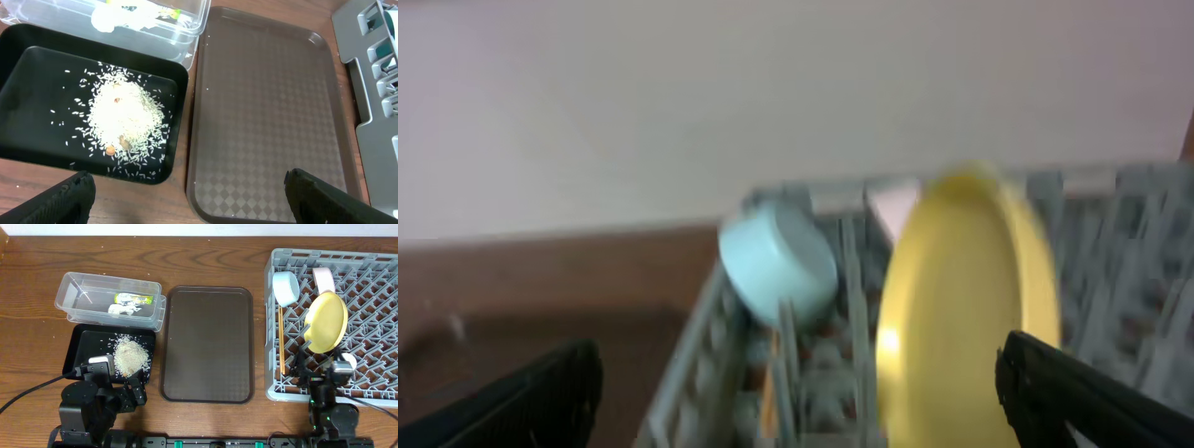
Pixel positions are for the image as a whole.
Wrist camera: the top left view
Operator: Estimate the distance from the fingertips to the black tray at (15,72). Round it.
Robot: 35 cm
